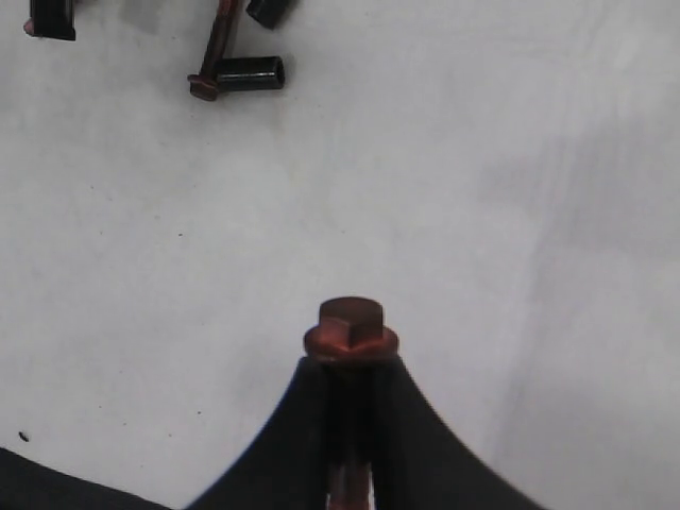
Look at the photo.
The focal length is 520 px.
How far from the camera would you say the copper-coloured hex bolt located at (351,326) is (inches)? Depth: 3.9 inches.
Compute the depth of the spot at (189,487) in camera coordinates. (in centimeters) That's 31.8 centimeters.
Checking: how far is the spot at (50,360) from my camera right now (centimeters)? I'd say 33.2 centimeters.
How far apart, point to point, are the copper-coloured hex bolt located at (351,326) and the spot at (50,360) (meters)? Roughly 0.304 meters in a straight line.
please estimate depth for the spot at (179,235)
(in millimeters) Approximately 315 millimeters.
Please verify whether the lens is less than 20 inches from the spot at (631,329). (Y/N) Y
